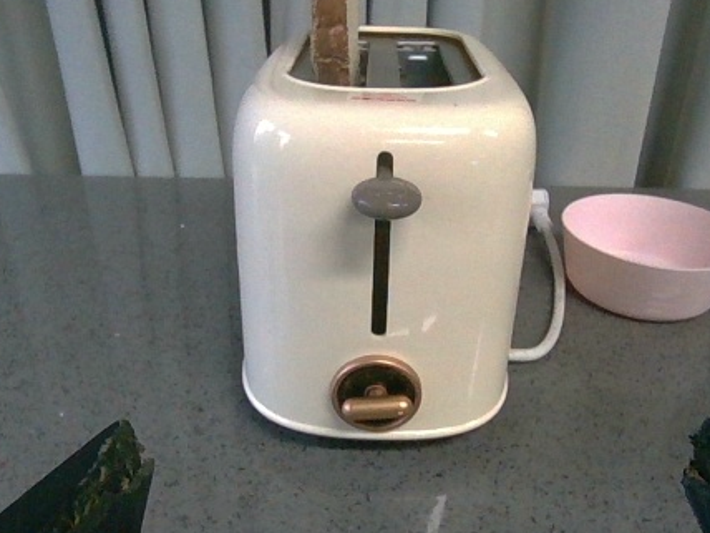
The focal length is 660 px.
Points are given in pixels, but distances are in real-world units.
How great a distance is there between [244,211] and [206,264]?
22.4 centimetres

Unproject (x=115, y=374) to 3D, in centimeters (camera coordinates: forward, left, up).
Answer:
(36.1, 13.2, -6.0)

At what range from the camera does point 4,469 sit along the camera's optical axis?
29.7 centimetres

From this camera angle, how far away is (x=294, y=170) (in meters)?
0.248

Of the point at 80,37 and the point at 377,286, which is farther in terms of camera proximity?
the point at 80,37

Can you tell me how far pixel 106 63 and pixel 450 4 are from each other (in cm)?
30.3

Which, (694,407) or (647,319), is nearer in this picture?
(694,407)

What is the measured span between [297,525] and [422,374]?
3.22 inches

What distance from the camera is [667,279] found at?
1.292 feet

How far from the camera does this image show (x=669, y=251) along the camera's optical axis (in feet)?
1.582

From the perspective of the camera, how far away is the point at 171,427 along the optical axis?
32.4cm

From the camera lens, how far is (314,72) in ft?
1.006

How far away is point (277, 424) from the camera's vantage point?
0.300 metres

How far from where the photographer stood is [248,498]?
0.284 meters

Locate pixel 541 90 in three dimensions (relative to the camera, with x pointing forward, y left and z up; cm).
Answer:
(60.9, -17.0, 16.0)

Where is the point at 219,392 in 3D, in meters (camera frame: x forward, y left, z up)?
(0.349, 0.072, -0.067)

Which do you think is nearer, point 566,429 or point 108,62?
point 566,429

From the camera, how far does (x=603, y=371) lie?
372mm

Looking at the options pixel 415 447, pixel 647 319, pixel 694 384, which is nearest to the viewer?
pixel 415 447

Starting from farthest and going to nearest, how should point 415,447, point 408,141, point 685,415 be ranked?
point 685,415 > point 415,447 > point 408,141

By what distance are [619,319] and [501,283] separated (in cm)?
18.3

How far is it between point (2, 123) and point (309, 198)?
1.612ft

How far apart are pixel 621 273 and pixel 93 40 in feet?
1.533
